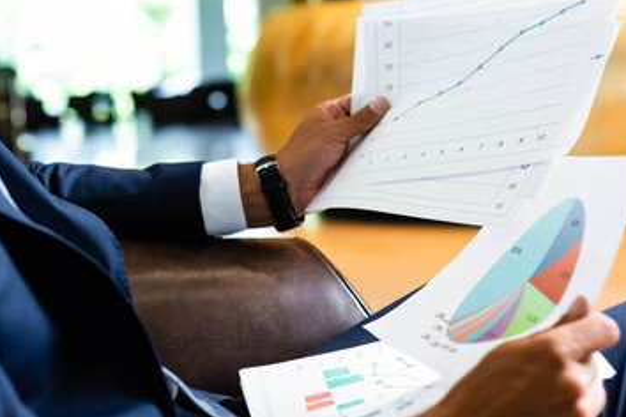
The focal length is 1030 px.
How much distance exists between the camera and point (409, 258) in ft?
12.4

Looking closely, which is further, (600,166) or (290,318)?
(290,318)

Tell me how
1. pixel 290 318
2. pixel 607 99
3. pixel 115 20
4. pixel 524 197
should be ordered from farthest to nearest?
pixel 115 20
pixel 607 99
pixel 290 318
pixel 524 197

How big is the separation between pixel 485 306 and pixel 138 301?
46cm

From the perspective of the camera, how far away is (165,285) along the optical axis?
3.73 feet

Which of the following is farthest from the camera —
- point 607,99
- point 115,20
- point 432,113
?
point 115,20

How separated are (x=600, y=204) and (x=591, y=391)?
5.2 inches

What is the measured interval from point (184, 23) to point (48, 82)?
4.22ft

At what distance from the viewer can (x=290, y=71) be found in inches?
172

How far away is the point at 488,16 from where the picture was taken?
0.94 metres

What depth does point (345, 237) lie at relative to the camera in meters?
4.38

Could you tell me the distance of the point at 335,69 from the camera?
4.18 meters

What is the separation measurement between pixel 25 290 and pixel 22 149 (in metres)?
4.42

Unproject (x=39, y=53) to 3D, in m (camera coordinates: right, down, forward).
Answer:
(-2.30, -1.30, 8.79)

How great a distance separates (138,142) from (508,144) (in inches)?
323

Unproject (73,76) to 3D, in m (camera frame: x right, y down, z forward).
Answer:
(-2.06, -1.13, 8.96)

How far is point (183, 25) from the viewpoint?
9196mm

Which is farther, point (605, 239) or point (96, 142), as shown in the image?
point (96, 142)

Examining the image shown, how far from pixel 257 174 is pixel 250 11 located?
829cm

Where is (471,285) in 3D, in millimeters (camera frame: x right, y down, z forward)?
(127, 62, 826)

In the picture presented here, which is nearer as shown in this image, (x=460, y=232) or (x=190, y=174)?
(x=190, y=174)

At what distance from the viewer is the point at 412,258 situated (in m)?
3.77

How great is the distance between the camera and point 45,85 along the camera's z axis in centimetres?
896
